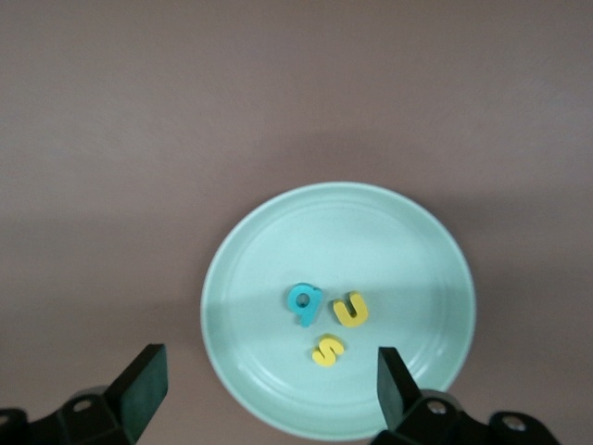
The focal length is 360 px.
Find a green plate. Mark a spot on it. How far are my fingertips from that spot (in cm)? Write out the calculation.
Where the fingertips would meet: pixel (275, 354), depth ~ 16.4 cm
Green plate: pixel (399, 242), depth ~ 26.9 cm
Ahead = object depth - fingertip depth = 26.9 - 16.4 = 10.5 cm
Right of the fingertips ~ 8.7 cm
Down from the fingertips ~ -4.6 cm
Straight-line distance = sqrt(ahead**2 + right**2 + down**2) = sqrt(10.5**2 + 8.7**2 + (-4.6)**2) = 14.4 cm
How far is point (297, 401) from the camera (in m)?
0.286
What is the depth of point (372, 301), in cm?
27.9
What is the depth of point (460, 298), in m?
0.262
